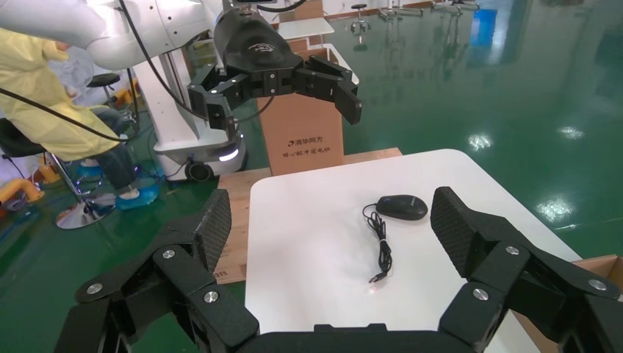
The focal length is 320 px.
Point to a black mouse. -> (401, 207)
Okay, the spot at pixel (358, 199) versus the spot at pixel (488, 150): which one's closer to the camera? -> The spot at pixel (358, 199) is the nearer one.
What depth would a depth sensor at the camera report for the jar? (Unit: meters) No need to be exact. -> I can't answer that: there isn't a jar in the photo.
